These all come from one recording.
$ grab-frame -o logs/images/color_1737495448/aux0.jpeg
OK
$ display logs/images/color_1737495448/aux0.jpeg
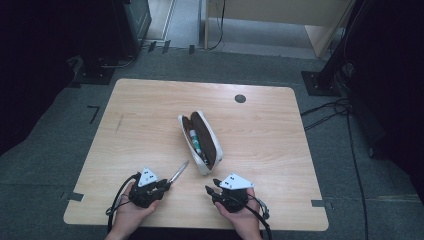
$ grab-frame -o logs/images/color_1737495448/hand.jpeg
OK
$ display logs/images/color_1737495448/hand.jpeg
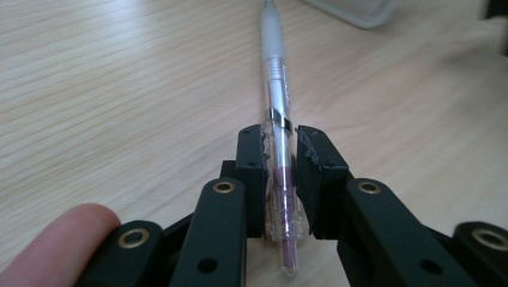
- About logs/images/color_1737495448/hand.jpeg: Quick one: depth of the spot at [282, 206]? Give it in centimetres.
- about 8.8 cm
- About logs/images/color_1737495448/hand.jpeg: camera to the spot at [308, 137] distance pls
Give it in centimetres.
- about 8.7 cm
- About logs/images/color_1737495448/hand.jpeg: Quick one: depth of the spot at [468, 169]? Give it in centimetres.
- about 12.8 cm
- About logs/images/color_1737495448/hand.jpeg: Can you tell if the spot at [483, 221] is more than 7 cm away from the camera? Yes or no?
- yes
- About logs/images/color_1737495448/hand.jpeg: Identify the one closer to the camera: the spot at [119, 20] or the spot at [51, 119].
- the spot at [51, 119]
